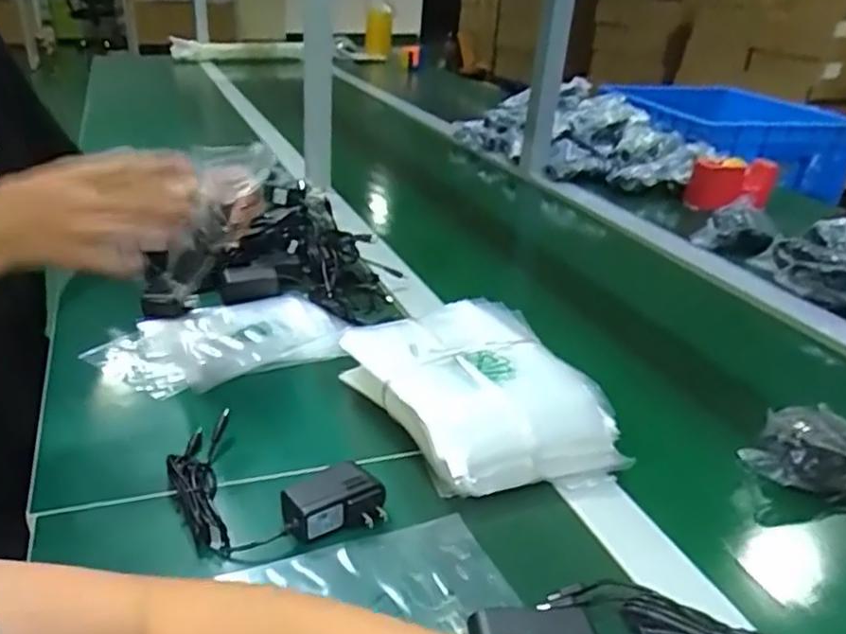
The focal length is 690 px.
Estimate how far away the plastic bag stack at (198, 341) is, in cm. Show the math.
Opposite edges: (102, 372), (340, 319)
Actual size ≈ 26.3 cm
Apparent size = √((340 − 102)² + (372 − 319)²) = 244 px
Depth = focal length × actual size ÷ apparent size = 690 × 26.3 ÷ 244 = 74.4 cm
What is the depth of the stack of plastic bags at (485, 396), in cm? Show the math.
Opposite edges: (343, 382), (596, 383)
Actual size ≈ 23.1 cm
Apparent size = √((596 − 343)² + (383 − 382)²) = 253 px
Depth = focal length × actual size ÷ apparent size = 690 × 23.1 ÷ 253 = 63.0 cm
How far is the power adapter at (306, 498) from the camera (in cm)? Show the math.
Opposite edges: (170, 485), (384, 485)
Actual size ≈ 17.2 cm
Apparent size = 384 − 170 = 214 px
Depth = focal length × actual size ÷ apparent size = 690 × 17.2 ÷ 214 = 55.5 cm
